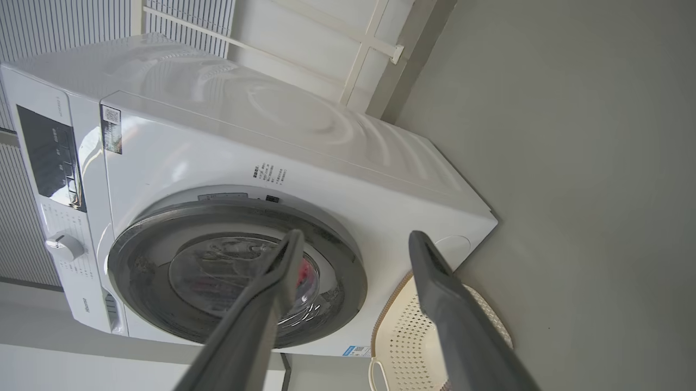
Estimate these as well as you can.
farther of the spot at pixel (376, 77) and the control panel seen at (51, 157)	The spot at pixel (376, 77)
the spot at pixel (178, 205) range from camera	387 millimetres
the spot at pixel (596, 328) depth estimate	353 millimetres
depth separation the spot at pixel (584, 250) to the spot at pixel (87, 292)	148 millimetres
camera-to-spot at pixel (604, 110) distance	399 millimetres
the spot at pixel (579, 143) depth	427 millimetres
